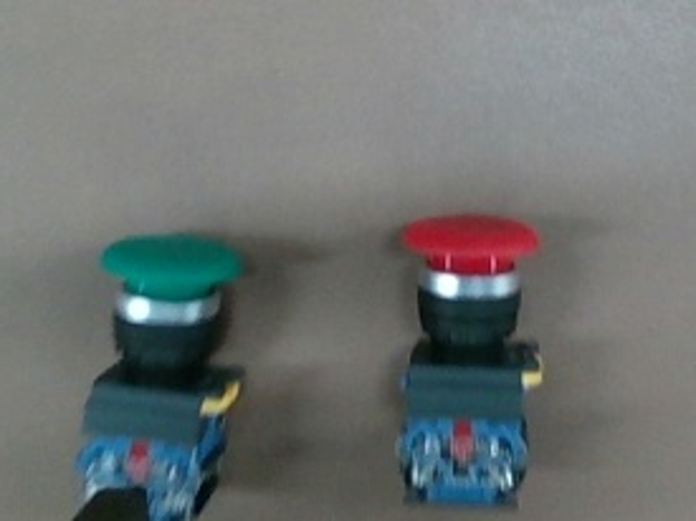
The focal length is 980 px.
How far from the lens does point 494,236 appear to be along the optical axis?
0.28m

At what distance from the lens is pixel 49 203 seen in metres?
0.32

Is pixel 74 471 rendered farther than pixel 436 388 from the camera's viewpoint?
Yes

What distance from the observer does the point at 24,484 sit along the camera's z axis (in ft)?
1.09

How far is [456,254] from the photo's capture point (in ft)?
0.89

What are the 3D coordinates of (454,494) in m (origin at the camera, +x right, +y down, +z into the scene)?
(0.031, 0.066, 0.285)

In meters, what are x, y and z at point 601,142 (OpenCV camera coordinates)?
(0.077, -0.035, 0.289)

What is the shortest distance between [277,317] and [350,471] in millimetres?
53

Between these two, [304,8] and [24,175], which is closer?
[304,8]

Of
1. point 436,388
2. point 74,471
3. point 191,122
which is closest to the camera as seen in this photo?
point 436,388

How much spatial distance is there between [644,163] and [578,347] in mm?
60

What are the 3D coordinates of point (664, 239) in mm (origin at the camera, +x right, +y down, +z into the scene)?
(96, -6, 290)

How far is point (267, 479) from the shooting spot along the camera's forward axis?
1.056 feet

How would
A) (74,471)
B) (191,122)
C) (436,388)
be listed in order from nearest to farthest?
(436,388)
(191,122)
(74,471)

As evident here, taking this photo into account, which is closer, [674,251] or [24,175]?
[674,251]

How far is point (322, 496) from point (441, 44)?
145 mm

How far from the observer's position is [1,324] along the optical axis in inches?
12.87

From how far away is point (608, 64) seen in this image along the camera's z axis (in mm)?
284

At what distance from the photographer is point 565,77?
0.942ft

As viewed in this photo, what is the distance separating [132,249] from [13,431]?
7.8cm

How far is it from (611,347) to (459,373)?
0.172 ft

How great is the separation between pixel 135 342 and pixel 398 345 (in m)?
0.08

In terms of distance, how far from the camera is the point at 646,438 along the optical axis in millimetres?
301
